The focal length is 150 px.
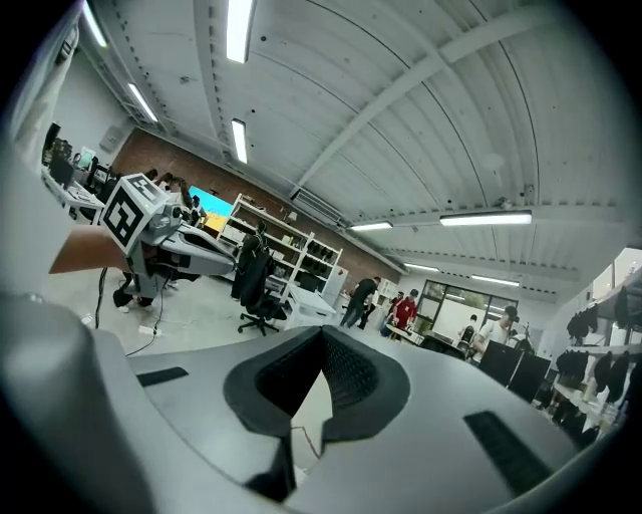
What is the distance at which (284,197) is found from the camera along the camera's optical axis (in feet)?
14.10

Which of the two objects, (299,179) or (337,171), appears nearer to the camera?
(337,171)

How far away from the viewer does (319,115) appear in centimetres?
153.5

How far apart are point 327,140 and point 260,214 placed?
2.51 meters

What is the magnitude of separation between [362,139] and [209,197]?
3.84 m

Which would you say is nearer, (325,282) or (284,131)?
(284,131)

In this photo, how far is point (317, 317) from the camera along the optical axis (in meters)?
2.18

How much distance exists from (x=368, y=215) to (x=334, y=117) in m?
2.56

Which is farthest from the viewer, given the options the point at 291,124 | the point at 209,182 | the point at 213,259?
the point at 209,182

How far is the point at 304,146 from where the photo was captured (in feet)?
7.34

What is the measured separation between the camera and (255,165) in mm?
3452

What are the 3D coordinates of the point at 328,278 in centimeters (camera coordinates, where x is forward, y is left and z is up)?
(431.3, -20.2, -72.7)

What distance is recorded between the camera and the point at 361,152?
6.166ft

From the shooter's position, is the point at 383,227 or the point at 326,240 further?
the point at 326,240

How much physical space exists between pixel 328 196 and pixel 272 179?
1.70 metres

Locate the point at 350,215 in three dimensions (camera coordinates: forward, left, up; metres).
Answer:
(4.240, -0.836, 1.092)

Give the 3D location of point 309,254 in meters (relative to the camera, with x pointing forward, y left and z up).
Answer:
(4.138, 0.330, -0.032)

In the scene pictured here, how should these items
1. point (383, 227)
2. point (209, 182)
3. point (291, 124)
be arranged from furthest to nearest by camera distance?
point (209, 182) > point (383, 227) > point (291, 124)

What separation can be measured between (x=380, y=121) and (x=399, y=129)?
22.3cm

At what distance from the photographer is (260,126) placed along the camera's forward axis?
205.3 centimetres

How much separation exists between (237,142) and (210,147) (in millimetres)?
2101

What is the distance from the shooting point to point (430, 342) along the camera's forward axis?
2.553ft

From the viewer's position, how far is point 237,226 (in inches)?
141.95
